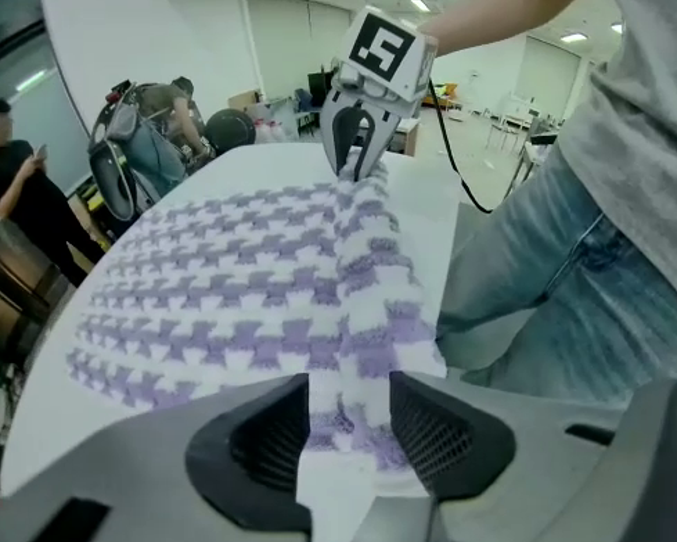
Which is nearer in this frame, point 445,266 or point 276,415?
point 276,415

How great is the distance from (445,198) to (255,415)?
31.3 centimetres

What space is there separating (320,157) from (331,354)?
0.36 meters

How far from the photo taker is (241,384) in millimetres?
144

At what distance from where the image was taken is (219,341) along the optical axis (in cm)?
16.7

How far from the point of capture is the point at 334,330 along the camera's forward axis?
6.49 inches

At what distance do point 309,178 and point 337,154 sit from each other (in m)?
0.08

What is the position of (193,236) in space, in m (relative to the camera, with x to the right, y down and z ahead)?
(-0.206, -0.049, 0.265)

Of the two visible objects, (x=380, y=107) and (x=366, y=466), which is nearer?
(x=366, y=466)

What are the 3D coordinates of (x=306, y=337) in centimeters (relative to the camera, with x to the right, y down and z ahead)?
(-2.6, 5.4, 16.4)

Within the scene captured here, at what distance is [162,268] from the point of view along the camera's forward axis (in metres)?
0.23

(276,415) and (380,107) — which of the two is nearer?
(276,415)

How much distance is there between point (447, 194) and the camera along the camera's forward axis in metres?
0.27

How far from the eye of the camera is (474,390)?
0.07 meters

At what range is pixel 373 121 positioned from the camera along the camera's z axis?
21.8 cm

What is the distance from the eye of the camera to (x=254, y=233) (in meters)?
0.25

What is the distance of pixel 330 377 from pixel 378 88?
280mm

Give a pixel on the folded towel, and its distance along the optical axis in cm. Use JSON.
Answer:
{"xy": [252, 294], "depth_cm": 19.4}
